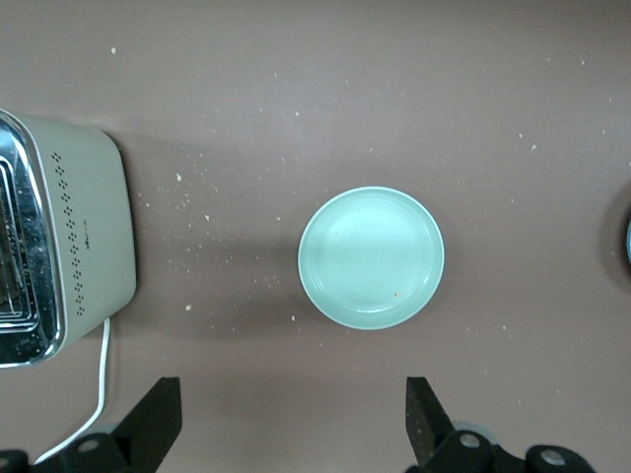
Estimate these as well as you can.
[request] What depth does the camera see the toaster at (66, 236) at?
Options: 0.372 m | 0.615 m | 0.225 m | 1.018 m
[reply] 0.372 m
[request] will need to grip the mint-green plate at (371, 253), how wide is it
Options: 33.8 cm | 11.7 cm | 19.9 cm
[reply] 19.9 cm
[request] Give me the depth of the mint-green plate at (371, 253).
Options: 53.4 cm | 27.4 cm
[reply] 53.4 cm
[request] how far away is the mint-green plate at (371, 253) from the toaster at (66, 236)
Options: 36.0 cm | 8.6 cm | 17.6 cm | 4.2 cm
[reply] 36.0 cm
